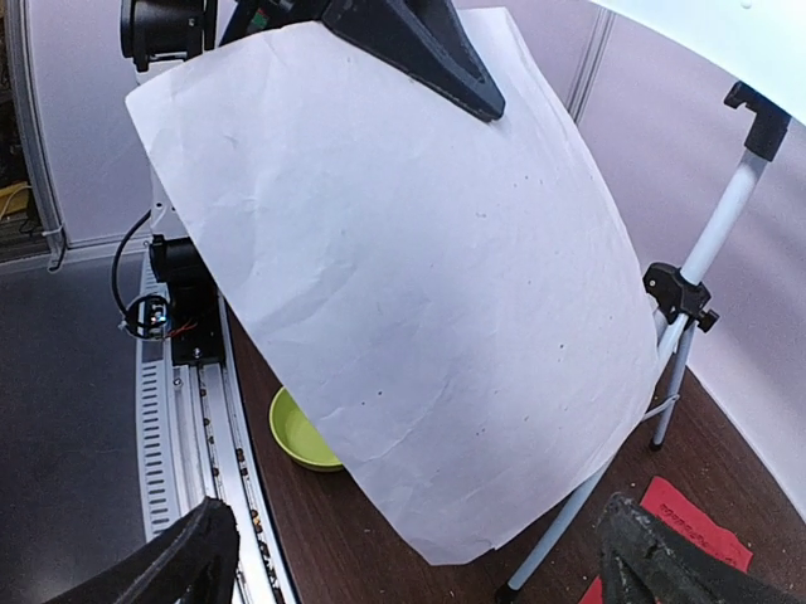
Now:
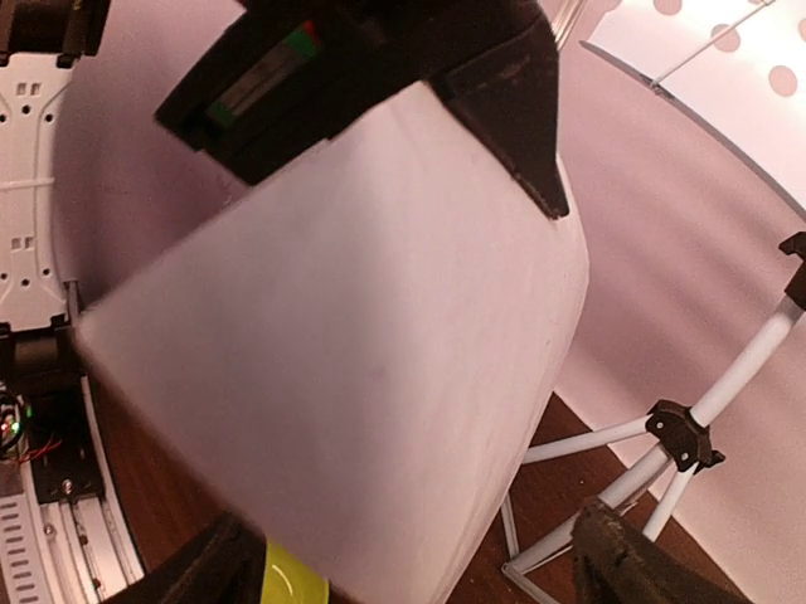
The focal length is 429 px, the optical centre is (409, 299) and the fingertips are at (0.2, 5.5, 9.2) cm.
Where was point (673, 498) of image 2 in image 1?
[686, 349]
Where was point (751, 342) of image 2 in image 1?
[722, 199]
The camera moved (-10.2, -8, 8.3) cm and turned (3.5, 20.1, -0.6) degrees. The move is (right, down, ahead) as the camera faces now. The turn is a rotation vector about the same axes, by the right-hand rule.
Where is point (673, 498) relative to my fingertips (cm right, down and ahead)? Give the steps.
Same point in image 1: (686, 349)
Lens distortion: too large to triangulate
Depth ≈ 23.7 cm
Right of the camera ≈ 18.4 cm
Down from the camera ≈ 14.0 cm
Offset = (right, down, depth) − fingertips = (18.4, 14.0, 23.7) − (0.2, 5.5, 9.2) = (18.2, 8.5, 14.5) cm
Is that point where the fingertips would close? no
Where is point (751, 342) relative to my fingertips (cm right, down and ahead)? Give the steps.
Same point in image 1: (722, 199)
Lens distortion: too large to triangulate
Depth ≈ 21.9 cm
Right of the camera ≈ 22.6 cm
Down from the camera ≈ 2.9 cm
Offset = (right, down, depth) − fingertips = (22.6, 2.9, 21.9) − (0.2, 5.5, 9.2) = (22.4, -2.6, 12.7) cm
Is that point where the fingertips would close? no
